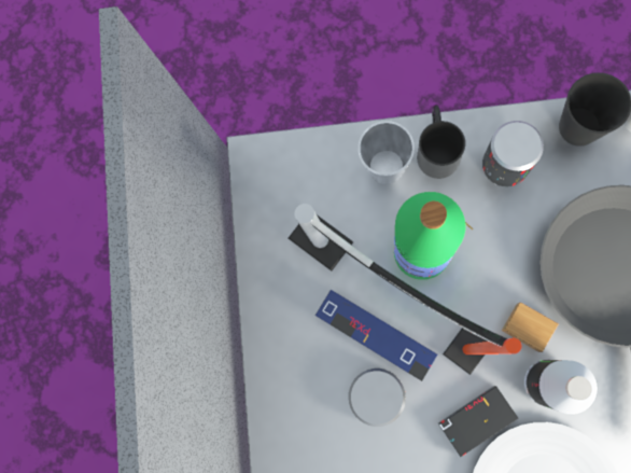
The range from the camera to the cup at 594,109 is 1.132 metres.
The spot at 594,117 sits 1.142 metres from the camera.
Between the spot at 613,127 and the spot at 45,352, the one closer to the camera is the spot at 613,127.
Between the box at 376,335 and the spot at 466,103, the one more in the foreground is the box at 376,335.
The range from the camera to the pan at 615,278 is 1.100 metres.
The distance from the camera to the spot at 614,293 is 1.096 metres.
